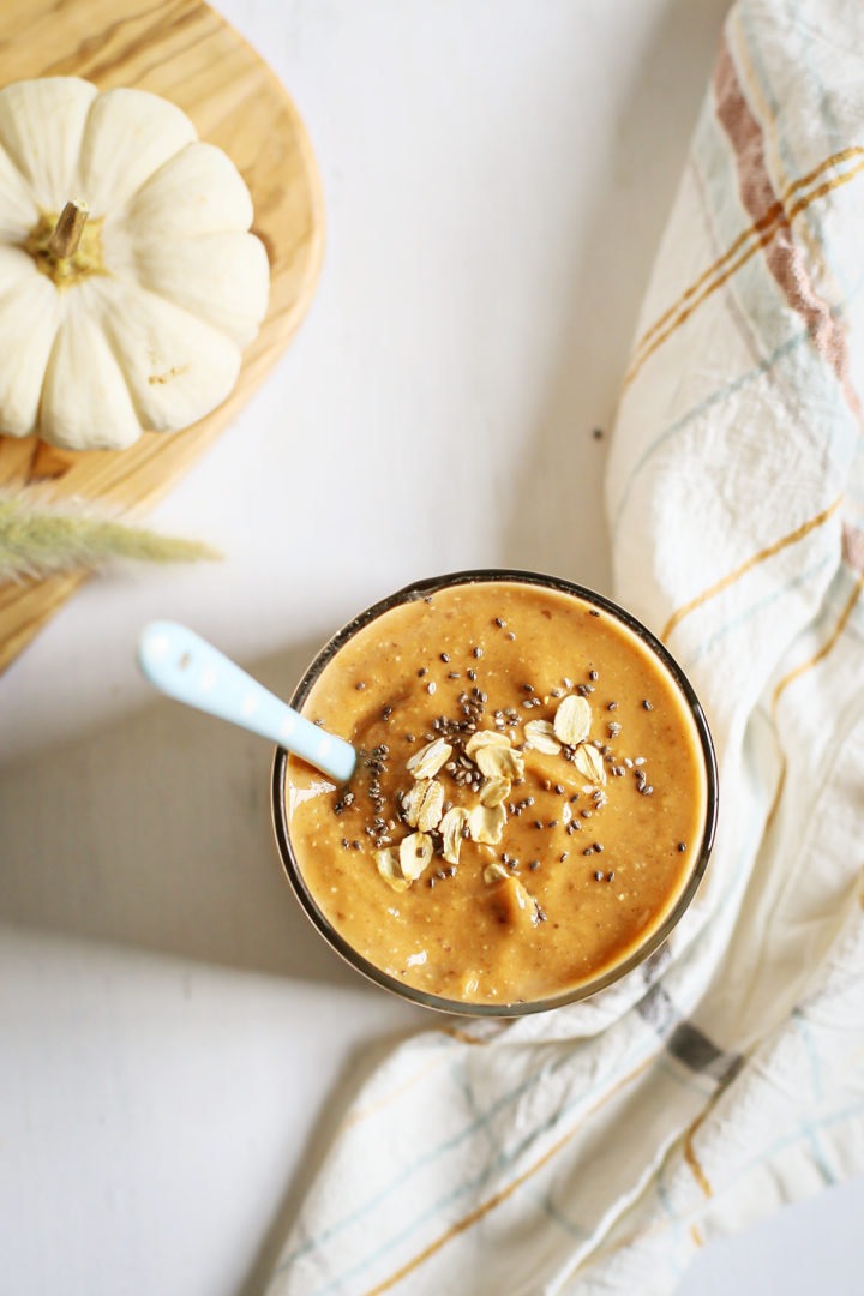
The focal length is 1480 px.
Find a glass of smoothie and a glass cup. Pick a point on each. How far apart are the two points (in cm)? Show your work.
Glass of smoothie: pixel (498, 792), depth ≈ 29.2 cm
Glass cup: pixel (582, 988), depth ≈ 29.6 cm
Offset across the image ≈ 4.3 cm
Depth offset = 29.6 - 29.2 = 0.4 cm
Total distance = √(offset across the image² + depth offset²) = √(4.3² + 0.4²) = 4.3 cm
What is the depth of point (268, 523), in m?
0.349
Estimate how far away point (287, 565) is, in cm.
34.8
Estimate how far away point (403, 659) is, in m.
0.298
